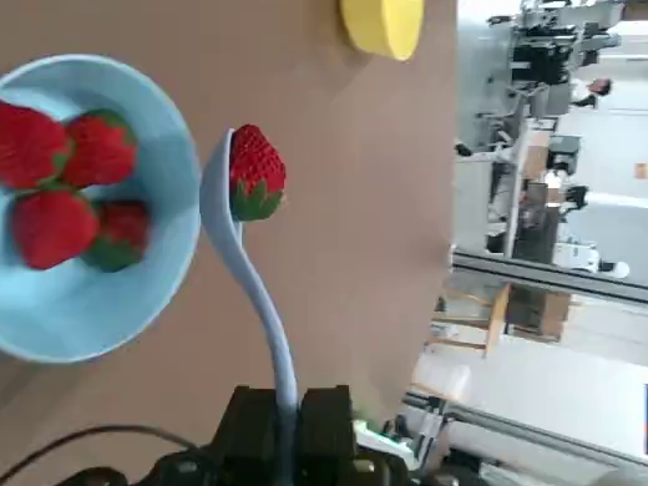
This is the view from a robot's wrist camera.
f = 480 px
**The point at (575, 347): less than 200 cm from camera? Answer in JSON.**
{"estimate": false}

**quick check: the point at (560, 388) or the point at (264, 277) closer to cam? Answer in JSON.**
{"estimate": "point at (264, 277)"}

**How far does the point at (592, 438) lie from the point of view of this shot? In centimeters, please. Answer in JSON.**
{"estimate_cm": 341}

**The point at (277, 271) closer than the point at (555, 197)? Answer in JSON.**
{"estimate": true}

